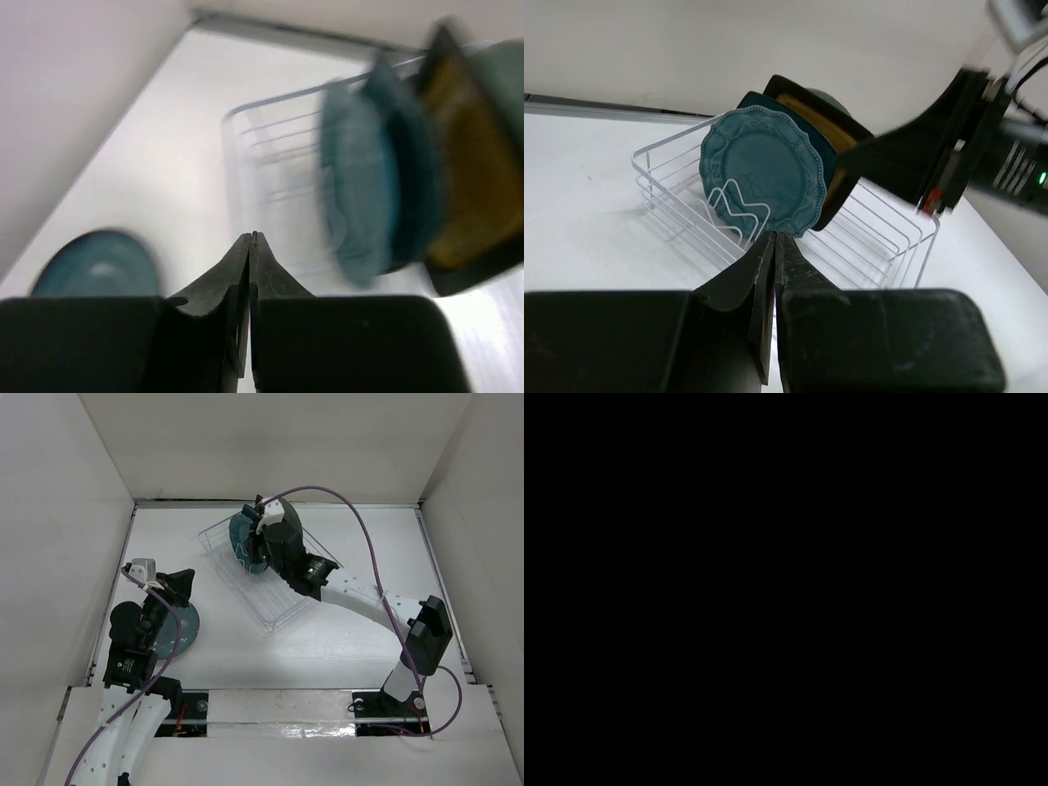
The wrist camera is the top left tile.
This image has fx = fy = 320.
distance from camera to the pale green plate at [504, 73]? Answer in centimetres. Approximately 22 centimetres.
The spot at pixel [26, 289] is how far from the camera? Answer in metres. The depth is 0.49 metres.
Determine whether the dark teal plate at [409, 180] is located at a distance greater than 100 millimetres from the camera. yes
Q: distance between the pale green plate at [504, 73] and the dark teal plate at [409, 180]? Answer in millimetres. About 94 millimetres.
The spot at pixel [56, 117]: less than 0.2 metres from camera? no
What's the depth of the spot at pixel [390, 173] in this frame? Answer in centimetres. It's roughly 23 centimetres from the lens.
